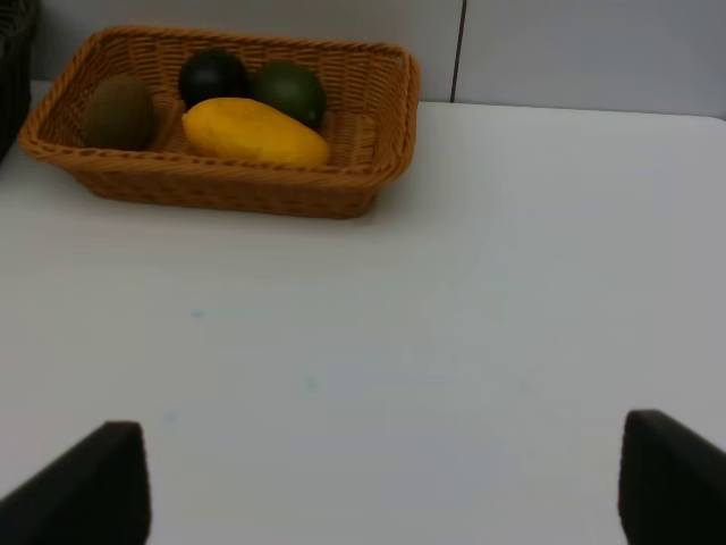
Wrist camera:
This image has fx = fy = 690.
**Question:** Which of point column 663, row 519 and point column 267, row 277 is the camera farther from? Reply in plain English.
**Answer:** That's point column 267, row 277.

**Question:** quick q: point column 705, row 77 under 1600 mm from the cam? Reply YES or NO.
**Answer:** YES

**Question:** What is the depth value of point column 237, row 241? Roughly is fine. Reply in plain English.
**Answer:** That's 542 mm.

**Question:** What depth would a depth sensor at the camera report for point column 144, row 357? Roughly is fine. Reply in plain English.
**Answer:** The camera is 462 mm from point column 144, row 357.

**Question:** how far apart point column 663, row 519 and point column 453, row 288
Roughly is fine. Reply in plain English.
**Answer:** They're about 402 mm apart.

